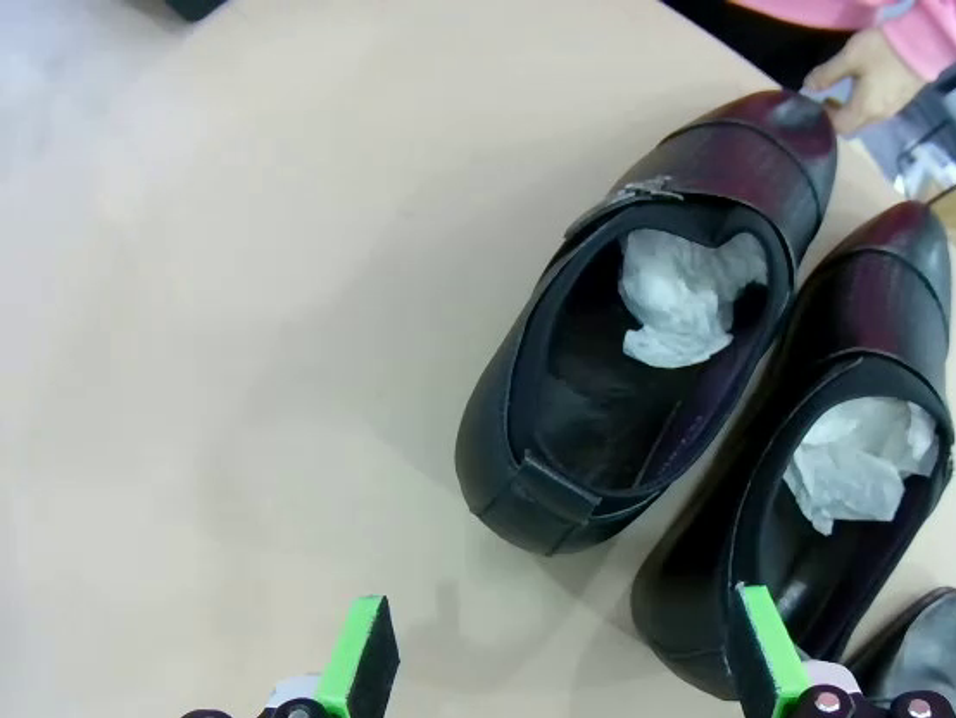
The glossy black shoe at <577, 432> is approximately 0.075 meters in width.
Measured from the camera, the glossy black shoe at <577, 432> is 0.233 meters away.
